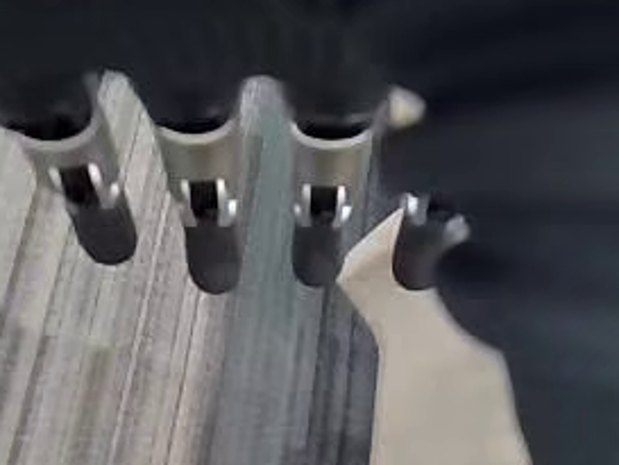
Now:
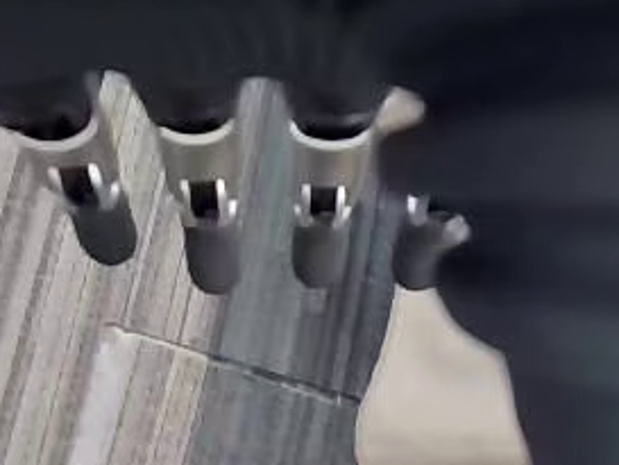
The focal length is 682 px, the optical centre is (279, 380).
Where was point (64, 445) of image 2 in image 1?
out of view
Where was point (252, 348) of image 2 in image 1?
out of view
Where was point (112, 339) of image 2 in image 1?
out of view
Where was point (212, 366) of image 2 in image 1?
out of view
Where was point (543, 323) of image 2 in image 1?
on the gripper
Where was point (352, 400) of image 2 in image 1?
out of view
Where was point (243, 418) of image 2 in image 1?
out of view
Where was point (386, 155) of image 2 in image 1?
on the gripper
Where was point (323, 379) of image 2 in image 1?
out of view
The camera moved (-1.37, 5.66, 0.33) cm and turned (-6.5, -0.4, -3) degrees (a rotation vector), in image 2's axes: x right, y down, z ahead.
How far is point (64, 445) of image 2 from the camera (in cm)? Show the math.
Match in image 1: out of view, so can't triangulate
Depth by eye ≈ 57.2 cm
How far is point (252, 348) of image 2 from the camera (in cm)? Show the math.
Match in image 1: out of view, so can't triangulate
Depth by eye ≈ 64.9 cm
